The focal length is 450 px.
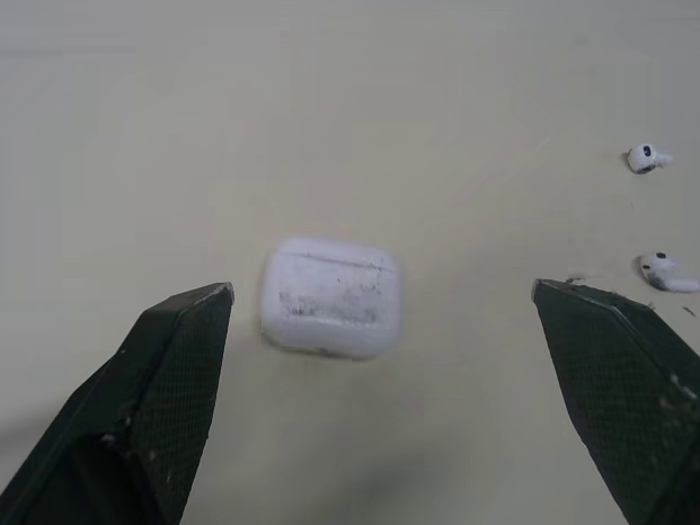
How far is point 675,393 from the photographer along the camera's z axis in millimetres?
60

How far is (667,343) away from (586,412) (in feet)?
0.07

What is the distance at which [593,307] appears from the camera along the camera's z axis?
0.257ft

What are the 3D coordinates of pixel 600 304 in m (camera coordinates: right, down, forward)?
(0.044, 0.007, 0.077)

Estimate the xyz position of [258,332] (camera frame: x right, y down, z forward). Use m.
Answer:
(-0.033, 0.025, 0.159)

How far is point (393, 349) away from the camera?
0.16 m

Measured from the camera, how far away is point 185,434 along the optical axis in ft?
0.24

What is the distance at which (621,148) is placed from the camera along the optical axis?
262 mm

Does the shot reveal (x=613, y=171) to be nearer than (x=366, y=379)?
No

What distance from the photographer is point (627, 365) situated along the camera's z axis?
69 mm

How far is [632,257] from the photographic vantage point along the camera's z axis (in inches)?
8.49

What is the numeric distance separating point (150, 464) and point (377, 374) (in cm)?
10.4

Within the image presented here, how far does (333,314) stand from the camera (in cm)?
14.7

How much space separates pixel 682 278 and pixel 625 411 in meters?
0.18

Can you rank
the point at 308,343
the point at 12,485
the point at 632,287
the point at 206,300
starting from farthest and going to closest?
1. the point at 632,287
2. the point at 308,343
3. the point at 206,300
4. the point at 12,485

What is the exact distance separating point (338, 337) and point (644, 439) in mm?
95

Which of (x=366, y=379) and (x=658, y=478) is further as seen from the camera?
(x=366, y=379)

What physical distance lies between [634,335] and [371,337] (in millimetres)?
90

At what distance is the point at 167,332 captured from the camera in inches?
2.77

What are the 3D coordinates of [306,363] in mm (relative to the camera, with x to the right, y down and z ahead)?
(-15, 35, 156)

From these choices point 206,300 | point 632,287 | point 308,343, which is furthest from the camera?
point 632,287

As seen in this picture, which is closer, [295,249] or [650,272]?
[295,249]
